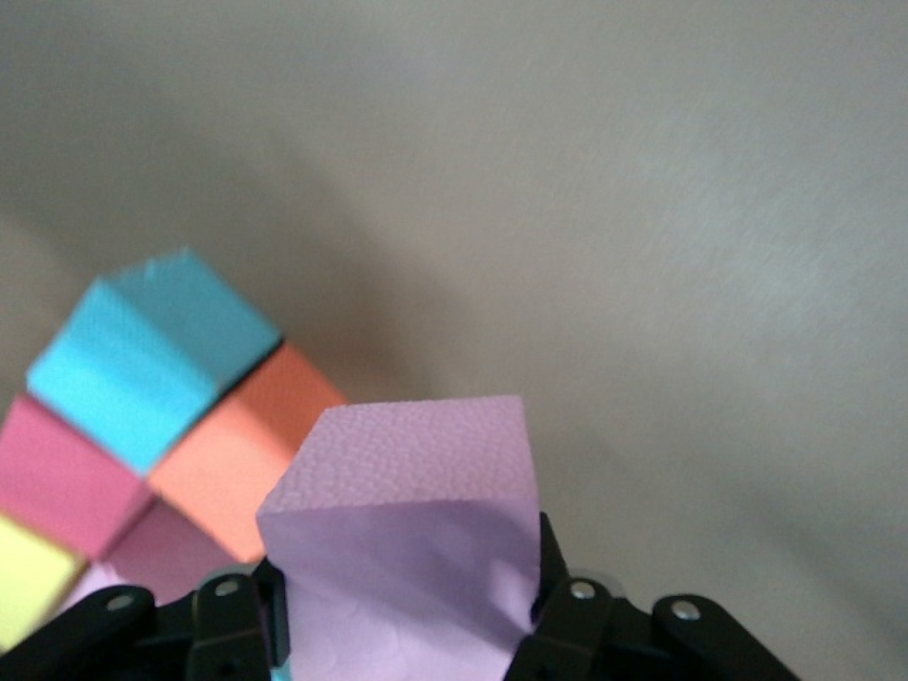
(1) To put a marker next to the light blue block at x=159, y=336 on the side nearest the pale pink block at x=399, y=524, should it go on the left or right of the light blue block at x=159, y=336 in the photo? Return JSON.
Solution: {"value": "right"}
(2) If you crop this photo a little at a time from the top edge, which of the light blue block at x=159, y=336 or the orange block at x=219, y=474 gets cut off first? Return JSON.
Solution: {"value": "the light blue block"}
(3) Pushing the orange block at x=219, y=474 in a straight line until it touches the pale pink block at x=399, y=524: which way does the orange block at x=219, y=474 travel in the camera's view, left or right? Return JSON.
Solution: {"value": "right"}
